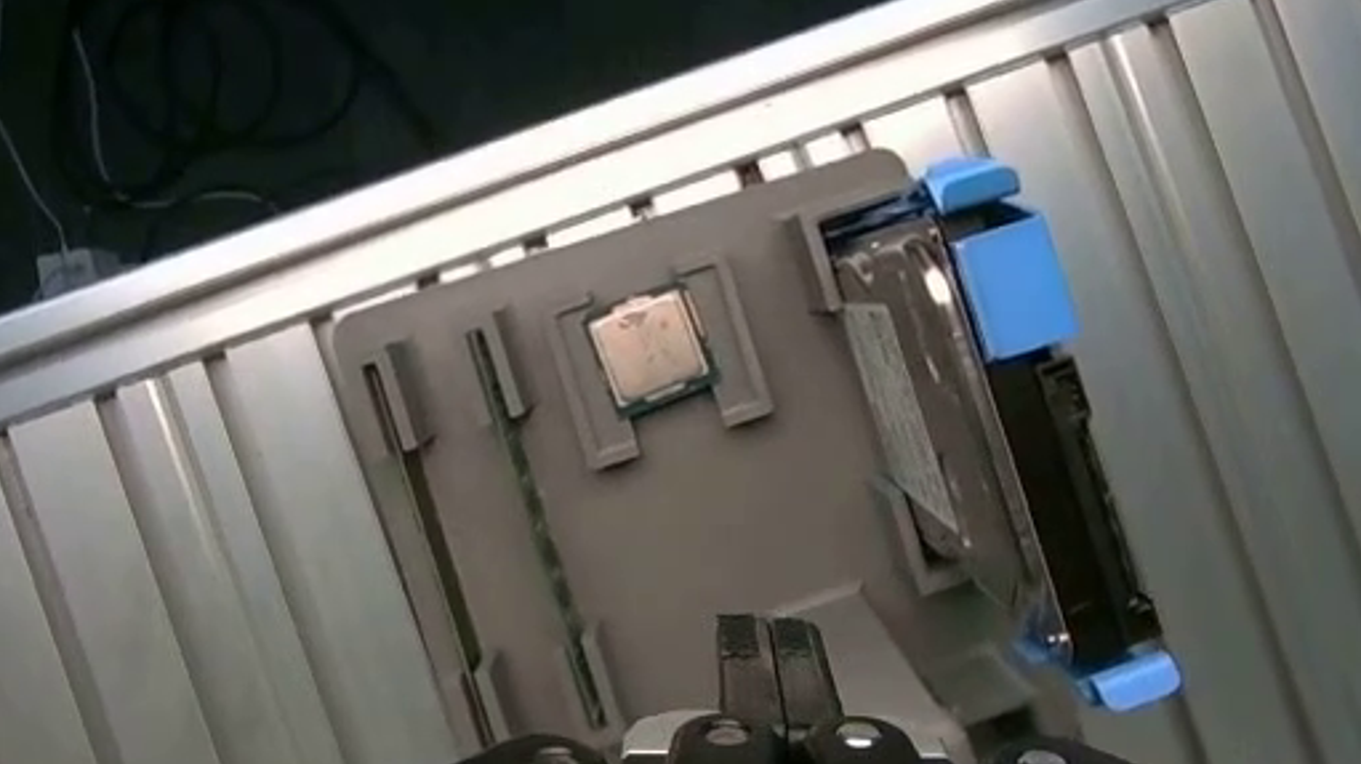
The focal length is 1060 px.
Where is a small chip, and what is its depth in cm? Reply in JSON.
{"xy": [651, 347], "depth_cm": 35.4}
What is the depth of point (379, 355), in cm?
34.0
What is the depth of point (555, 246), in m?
0.372
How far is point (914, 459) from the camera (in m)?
0.300
